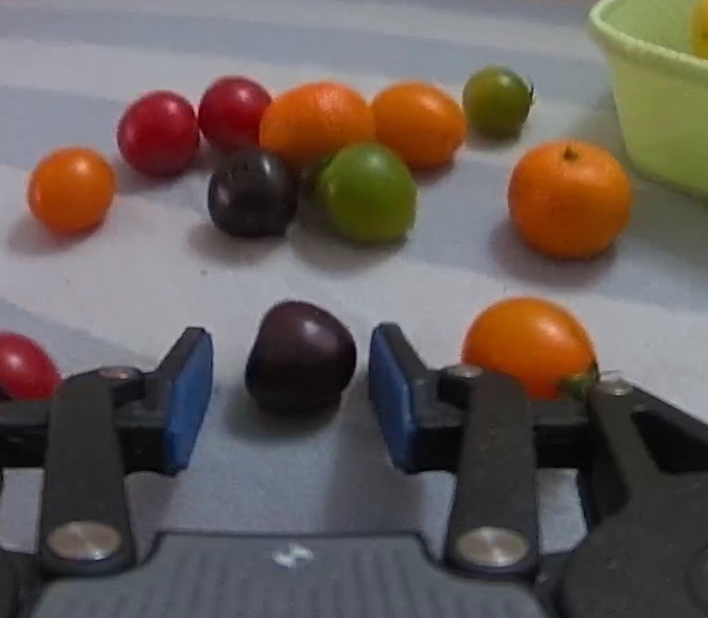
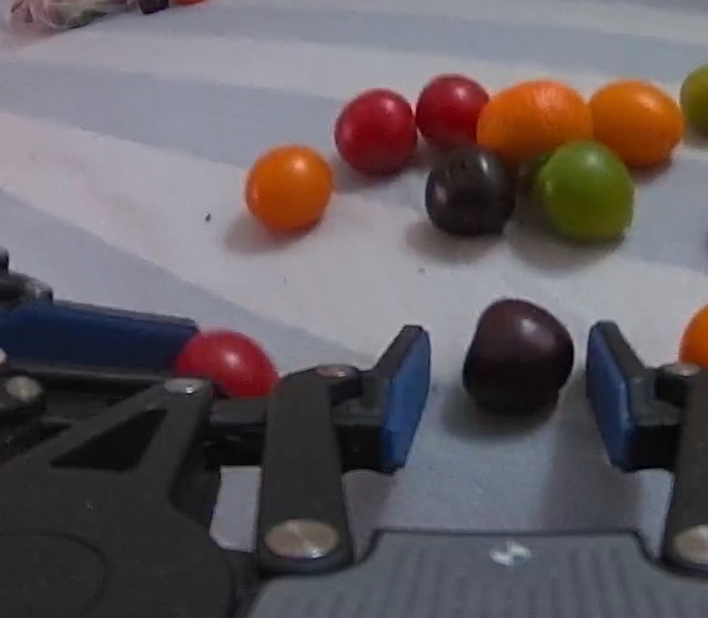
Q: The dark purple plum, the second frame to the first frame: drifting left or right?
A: left
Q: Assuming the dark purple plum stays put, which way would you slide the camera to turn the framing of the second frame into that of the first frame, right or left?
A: right
